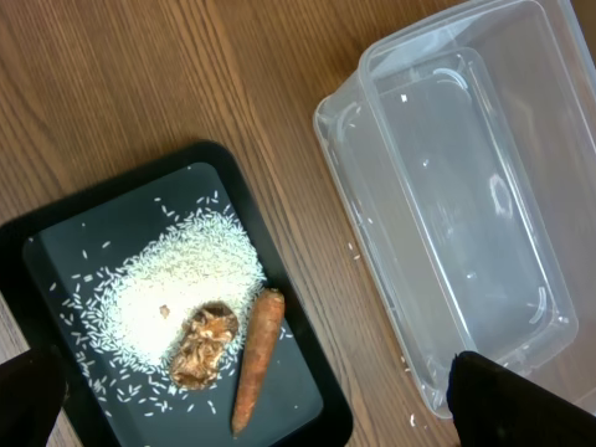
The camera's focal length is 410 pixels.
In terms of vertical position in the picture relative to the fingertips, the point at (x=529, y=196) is further up.
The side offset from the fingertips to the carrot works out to 1cm right.
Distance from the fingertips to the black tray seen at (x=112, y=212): 26cm.
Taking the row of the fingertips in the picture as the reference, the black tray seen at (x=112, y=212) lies above it.
